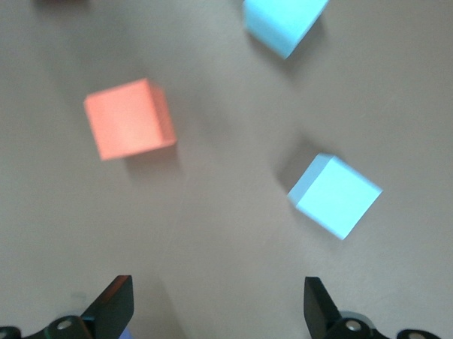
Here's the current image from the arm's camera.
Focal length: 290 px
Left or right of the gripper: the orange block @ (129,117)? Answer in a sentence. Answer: For the orange block @ (129,117), it's left.
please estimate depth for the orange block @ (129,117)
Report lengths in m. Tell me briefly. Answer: 0.273 metres or so.
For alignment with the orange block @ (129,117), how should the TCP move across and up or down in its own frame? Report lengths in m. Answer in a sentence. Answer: Go 0.091 metres left and 0.114 metres up.
